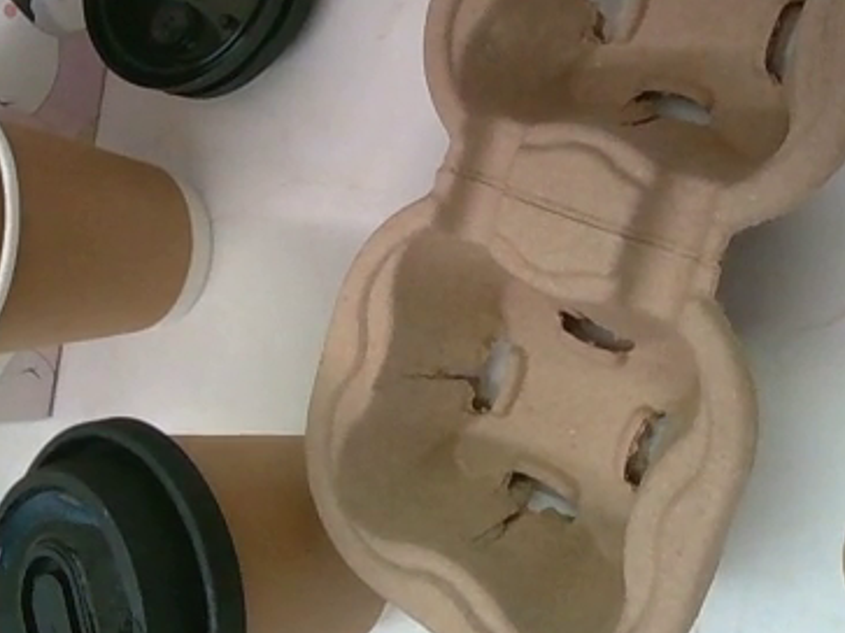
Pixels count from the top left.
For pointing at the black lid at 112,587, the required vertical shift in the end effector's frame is down.
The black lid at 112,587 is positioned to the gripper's left.
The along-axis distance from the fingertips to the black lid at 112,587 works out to 75mm.
